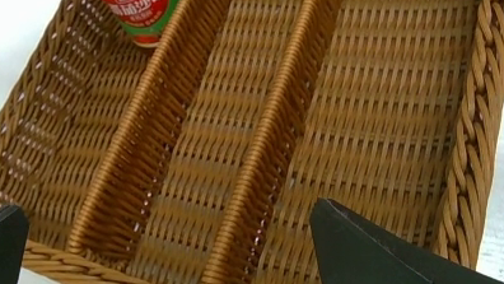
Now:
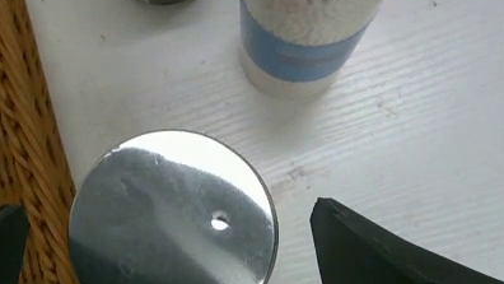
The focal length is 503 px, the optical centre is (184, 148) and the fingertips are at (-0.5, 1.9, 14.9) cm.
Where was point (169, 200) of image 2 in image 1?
out of view
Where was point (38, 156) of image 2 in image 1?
[485, 180]
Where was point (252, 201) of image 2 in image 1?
out of view
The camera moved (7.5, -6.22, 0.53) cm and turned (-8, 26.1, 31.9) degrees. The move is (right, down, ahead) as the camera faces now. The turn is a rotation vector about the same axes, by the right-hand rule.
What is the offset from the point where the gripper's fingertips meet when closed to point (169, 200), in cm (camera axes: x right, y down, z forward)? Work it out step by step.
Same point in image 1: out of view, so can't triangulate
Depth by eye ~ 13.2 cm
Right of the camera = (x - centre x) * depth / focal length = (169 - 184) * 13.2 / 503 = -0.4 cm
Down from the camera = (y - centre y) * depth / focal length = (200 - 148) * 13.2 / 503 = 1.4 cm
Offset = (right, down, depth) - fingertips = (-0.4, 1.4, 13.2) - (-0.5, 1.9, 14.9) = (0.1, -0.5, -1.7) cm
Between the fingers? maybe
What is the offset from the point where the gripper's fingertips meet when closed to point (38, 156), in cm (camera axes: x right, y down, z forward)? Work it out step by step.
Same point in image 1: (485, 180)
Lens distortion: small
Without the rotation = (485, 180) rotated by (8, -26.1, -31.9) degrees = (196, 26)
Parallax in x = 196 - 38 = 158 px
Pixels from centre = 196 - 184 = 12 px
Depth = (focal length * move right - pixels from centre * move ahead) / parallax = (503 * 7.5 - 12 * 0.53) / 158 = (3772.5 - 6.36) / 158 = 3766.14 / 158 = 23.8 cm
Right of the camera = (x - centre x) * depth / focal length = (38 - 184) * 23.8 / 503 = -6.9 cm
Down from the camera = (y - centre y) * depth / focal length = (156 - 148) * 23.8 / 503 = 0.4 cm
Offset = (right, down, depth) - fingertips = (-6.9, 0.4, 23.8) - (-0.5, 1.9, 14.9) = (-6.4, -1.5, 8.9) cm
Between the fingers? no
